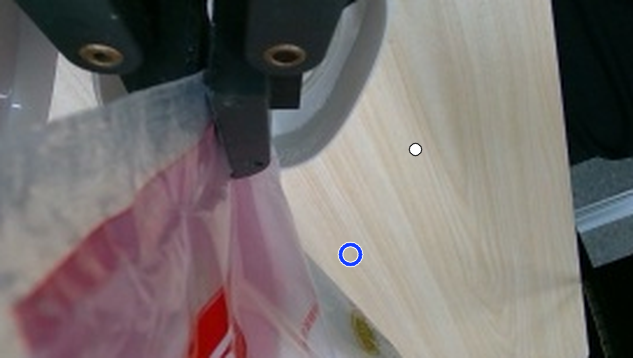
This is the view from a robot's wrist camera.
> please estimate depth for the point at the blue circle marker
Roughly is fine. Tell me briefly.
358 millimetres from the camera.
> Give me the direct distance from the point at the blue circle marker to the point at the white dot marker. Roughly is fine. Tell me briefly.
Straight line: 94 millimetres.
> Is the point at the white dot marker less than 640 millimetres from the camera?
Yes.
